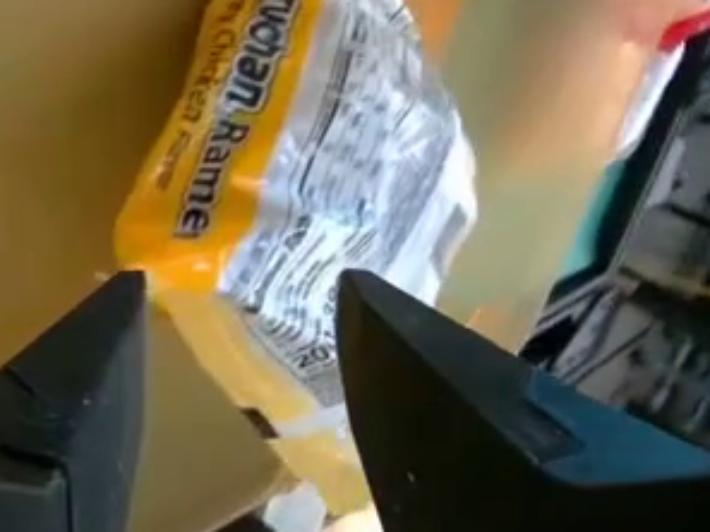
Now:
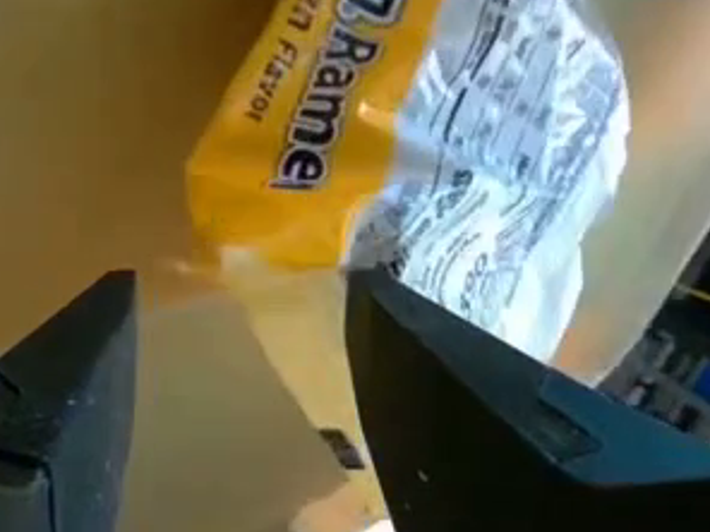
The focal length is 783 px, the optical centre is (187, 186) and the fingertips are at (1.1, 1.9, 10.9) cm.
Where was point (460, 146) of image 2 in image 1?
[311, 195]
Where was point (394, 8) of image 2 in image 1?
[261, 100]
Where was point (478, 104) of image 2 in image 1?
[325, 164]
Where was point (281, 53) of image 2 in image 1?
[179, 140]
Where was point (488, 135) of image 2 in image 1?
[334, 186]
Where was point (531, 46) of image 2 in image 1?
[363, 119]
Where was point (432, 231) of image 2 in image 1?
[290, 262]
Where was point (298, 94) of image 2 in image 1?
[191, 168]
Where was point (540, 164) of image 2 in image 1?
[376, 204]
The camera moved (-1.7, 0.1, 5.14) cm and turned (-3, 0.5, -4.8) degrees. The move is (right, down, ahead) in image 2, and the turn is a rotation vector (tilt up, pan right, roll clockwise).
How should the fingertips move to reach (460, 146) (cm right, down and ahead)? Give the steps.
Same point in image 1: (311, 195)
Lens distortion: small
With the camera's turn undone = (311, 195) rotated by (3, -0.5, 4.8) degrees = (305, 164)
Shift in x = 305 - 460 = -155 px
Pixels from centre = 305 - 187 = 118 px
Depth = (focal length × move right - pixels from centre × move ahead) / shift = (783 × (-1.7) - 118 × 5.14) / (-155) = (-1331.1 - 606.52) / (-155) = -1937.62 / (-155) = 12.5 cm
Right of the camera = (x - centre x) × depth / focal length = (460 - 187) × 12.5 / 783 = 4.4 cm
Down from the camera = (y - centre y) × depth / focal length = (146 - 186) × 12.5 / 783 = -0.6 cm
Offset = (right, down, depth) - fingertips = (4.4, -0.6, 12.5) - (1.1, 1.9, 10.9) = (3.3, -2.5, 1.6) cm
If I closed now, would that point be between the fingertips? no
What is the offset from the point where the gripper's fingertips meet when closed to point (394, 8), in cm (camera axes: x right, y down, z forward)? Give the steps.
Same point in image 1: (261, 100)
Lens distortion: small
With the camera's turn undone = (261, 100) rotated by (3, -0.5, 4.8) degrees = (263, 65)
Shift in x = 263 - 394 = -131 px
Pixels from centre = 263 - 187 = 76 px
Depth = (focal length × move right - pixels from centre × move ahead) / shift = (783 × (-1.7) - 76 × 5.14) / (-131) = (-1331.1 - 390.64) / (-131) = -1721.74 / (-131) = 13.1 cm
Right of the camera = (x - centre x) × depth / focal length = (394 - 187) × 13.1 / 783 = 3.5 cm
Down from the camera = (y - centre y) × depth / focal length = (8 - 186) × 13.1 / 783 = -3.0 cm
Offset = (right, down, depth) - fingertips = (3.5, -3.0, 13.1) - (1.1, 1.9, 10.9) = (2.4, -4.9, 2.2) cm
If I closed now, would that point be between the fingertips? no
